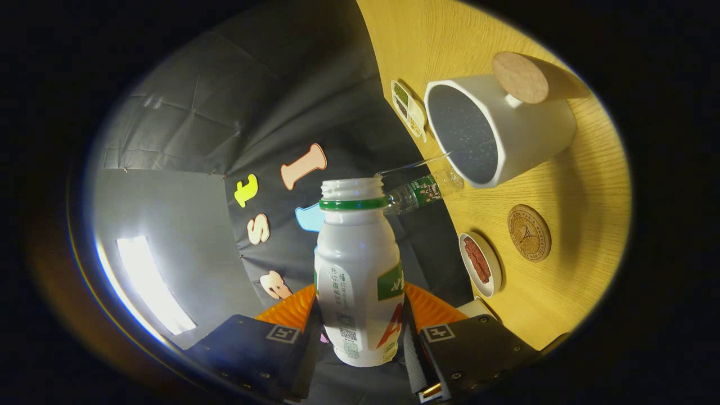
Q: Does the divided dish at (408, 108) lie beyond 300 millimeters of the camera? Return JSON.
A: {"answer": true}
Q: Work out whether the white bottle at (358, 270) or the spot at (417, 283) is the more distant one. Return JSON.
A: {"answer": "spot at (417, 283)"}
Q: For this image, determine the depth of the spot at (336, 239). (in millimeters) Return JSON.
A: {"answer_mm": 90}
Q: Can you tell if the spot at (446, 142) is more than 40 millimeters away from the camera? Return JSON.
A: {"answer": true}
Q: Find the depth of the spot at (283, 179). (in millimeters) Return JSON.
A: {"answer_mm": 918}
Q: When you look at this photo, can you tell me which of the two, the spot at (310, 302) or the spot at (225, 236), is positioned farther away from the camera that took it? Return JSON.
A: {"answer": "spot at (225, 236)"}
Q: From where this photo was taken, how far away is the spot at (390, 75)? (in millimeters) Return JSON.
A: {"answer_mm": 376}
